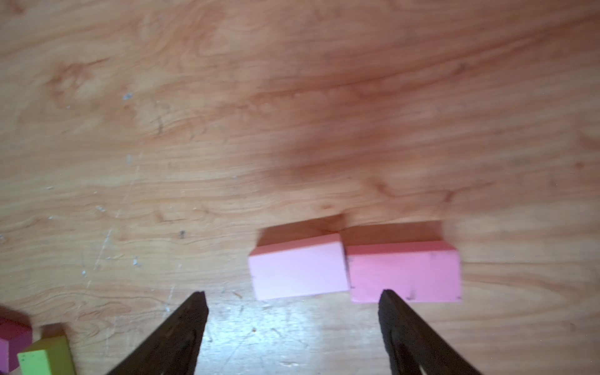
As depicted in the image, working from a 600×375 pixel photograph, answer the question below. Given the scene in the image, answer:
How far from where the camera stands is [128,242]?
16.8cm

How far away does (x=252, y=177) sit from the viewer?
14.6 cm

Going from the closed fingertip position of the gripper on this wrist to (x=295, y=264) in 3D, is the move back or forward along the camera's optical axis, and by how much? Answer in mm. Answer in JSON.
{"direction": "forward", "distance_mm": 33}

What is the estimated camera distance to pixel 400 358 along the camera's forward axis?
0.267 ft

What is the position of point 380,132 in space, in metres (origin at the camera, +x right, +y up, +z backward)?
(0.054, 0.030, -0.132)

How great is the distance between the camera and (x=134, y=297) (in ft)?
0.56

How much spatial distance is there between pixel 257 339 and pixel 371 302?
90mm

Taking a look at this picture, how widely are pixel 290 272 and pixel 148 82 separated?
0.539 feet

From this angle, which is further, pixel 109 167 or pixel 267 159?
pixel 109 167

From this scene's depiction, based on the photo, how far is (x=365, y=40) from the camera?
13.2 centimetres

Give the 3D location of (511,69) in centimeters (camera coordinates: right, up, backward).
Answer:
(12.5, 6.1, -12.1)

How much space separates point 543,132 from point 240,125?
18.2cm

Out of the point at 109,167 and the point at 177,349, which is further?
the point at 109,167

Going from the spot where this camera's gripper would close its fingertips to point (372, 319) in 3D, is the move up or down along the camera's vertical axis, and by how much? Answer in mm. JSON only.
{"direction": "down", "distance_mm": 34}

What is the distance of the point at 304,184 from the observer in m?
0.14

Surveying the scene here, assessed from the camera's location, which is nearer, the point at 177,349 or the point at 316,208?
the point at 177,349

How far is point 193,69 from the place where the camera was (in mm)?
151

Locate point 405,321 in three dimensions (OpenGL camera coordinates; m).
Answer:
(0.040, -0.046, -0.075)

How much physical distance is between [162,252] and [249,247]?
0.234 feet

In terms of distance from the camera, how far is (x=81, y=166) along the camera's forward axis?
17.2cm

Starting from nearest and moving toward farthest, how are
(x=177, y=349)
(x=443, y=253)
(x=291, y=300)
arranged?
(x=177, y=349) < (x=443, y=253) < (x=291, y=300)

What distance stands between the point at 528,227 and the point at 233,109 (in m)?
0.20

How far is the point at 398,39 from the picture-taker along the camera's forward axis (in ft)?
0.42

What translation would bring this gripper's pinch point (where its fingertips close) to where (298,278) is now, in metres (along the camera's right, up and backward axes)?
(0.002, -0.003, -0.033)

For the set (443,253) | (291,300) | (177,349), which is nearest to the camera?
(177,349)

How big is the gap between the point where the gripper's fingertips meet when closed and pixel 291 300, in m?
0.06

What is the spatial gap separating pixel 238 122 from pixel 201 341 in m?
0.12
